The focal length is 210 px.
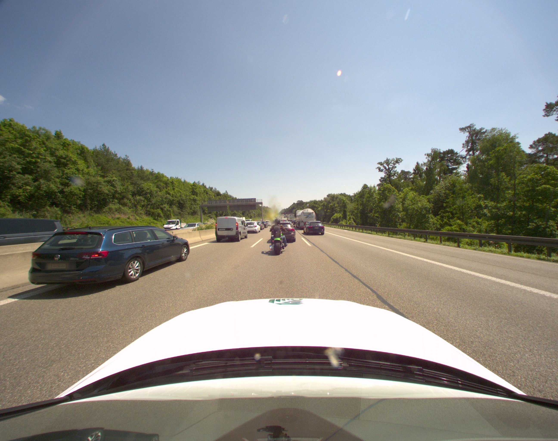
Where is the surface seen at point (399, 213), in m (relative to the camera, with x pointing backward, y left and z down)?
(-42.00, -23.35, -1.16)

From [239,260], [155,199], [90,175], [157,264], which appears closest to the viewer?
[157,264]

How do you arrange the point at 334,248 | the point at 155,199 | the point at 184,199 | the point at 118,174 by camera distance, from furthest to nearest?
the point at 184,199
the point at 155,199
the point at 118,174
the point at 334,248

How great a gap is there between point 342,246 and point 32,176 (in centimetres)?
4540

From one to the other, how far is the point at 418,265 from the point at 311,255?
12.7 feet

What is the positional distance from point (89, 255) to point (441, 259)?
10522 mm

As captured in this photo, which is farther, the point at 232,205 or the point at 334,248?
the point at 232,205

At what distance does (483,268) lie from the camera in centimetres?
624

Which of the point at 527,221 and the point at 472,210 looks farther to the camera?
the point at 472,210

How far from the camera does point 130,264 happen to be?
5.35 m

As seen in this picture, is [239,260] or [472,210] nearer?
[239,260]

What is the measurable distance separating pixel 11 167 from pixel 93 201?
12858 millimetres

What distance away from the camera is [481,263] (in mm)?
7018

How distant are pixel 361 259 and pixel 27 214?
44486mm

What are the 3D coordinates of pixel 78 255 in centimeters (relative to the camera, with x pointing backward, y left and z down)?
(-450, 441, 78)

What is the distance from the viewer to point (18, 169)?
28298 mm

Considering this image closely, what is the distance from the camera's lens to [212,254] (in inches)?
377

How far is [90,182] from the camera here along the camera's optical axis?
3774cm

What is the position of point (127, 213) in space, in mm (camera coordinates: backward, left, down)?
(-45273, 33628, -1334)

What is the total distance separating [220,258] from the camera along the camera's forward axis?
8815mm

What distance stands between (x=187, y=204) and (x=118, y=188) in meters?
31.5

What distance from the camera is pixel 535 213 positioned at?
64.9ft

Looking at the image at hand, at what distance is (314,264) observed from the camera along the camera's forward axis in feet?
22.9
